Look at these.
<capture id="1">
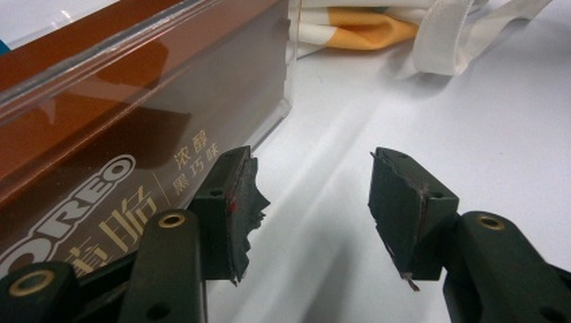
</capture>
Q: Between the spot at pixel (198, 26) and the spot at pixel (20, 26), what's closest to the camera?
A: the spot at pixel (198, 26)
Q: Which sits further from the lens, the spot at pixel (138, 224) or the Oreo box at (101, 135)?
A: the spot at pixel (138, 224)
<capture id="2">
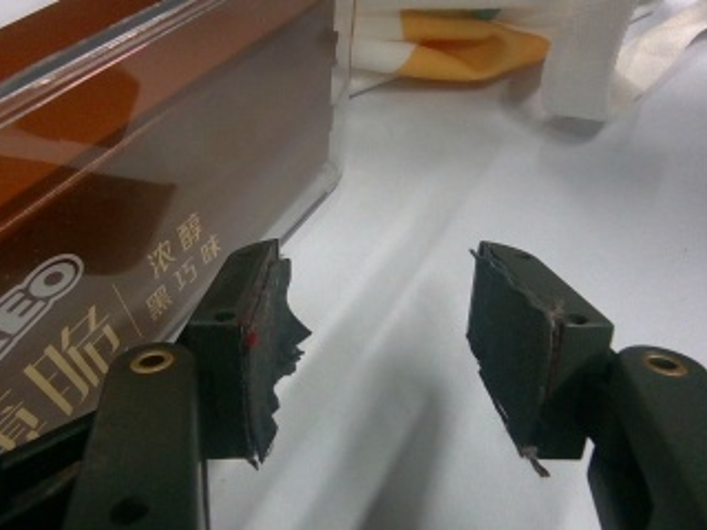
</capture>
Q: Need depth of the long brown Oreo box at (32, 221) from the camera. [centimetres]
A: roughly 6.9 centimetres
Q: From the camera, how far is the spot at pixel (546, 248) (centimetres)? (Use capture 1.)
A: roughly 12.1 centimetres
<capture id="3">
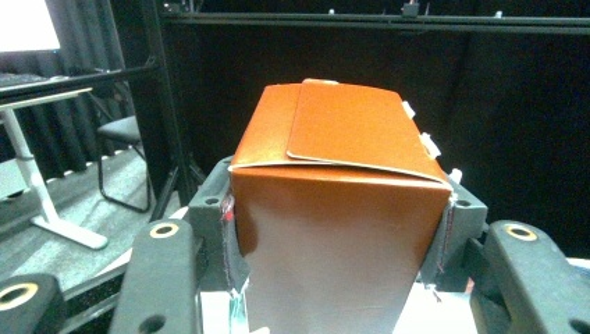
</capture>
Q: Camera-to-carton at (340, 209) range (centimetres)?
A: roughly 7.9 centimetres
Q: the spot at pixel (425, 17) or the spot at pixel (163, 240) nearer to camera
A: the spot at pixel (163, 240)
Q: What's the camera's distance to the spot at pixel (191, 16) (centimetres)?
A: roughly 119.1 centimetres
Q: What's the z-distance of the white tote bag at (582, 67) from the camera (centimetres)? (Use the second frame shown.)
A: roughly 15.3 centimetres
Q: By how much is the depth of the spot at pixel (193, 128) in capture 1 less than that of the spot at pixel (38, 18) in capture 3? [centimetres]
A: 115.3 centimetres
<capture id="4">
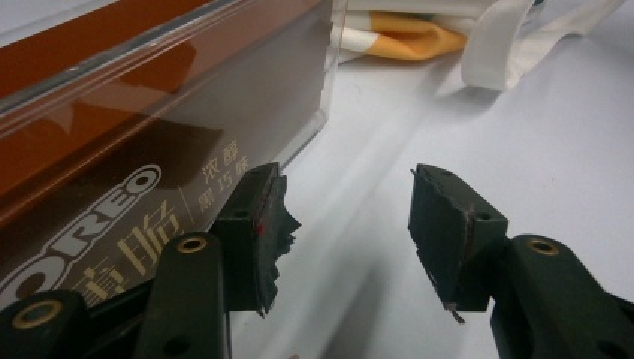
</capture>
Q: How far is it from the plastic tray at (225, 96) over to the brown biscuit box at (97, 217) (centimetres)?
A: roughly 4.3 centimetres
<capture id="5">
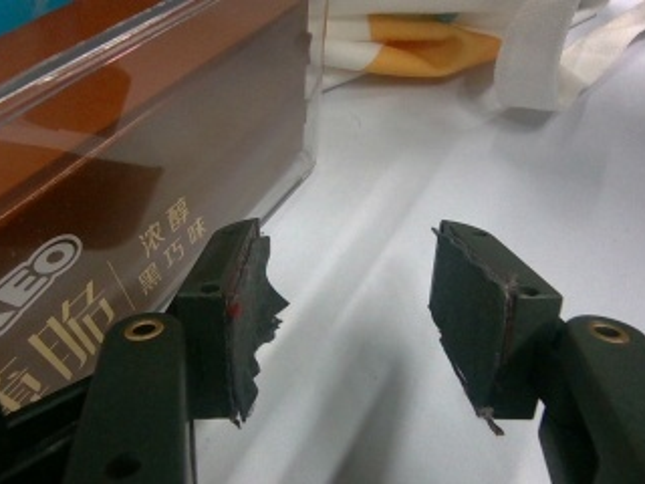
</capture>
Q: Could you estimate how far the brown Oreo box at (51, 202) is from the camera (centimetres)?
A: roughly 7.2 centimetres
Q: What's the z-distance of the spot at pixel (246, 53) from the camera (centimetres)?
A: roughly 10.2 centimetres
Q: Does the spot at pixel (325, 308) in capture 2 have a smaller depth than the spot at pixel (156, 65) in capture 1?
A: no
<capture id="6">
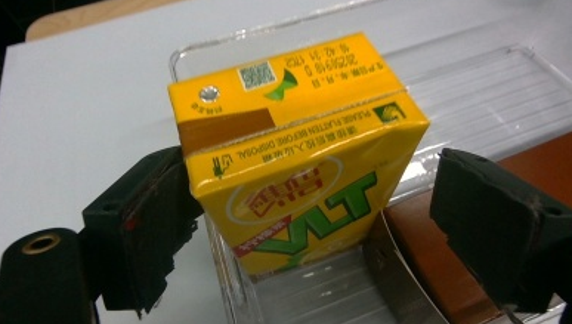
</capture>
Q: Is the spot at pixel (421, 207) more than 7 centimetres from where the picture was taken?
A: yes
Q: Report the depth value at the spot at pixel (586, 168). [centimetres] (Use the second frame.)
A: roughly 17.6 centimetres
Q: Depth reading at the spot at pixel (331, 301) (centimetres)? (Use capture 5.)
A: roughly 13.1 centimetres
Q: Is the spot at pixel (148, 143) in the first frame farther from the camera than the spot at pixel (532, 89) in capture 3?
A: no
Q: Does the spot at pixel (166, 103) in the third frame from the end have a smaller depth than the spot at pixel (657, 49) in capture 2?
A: yes
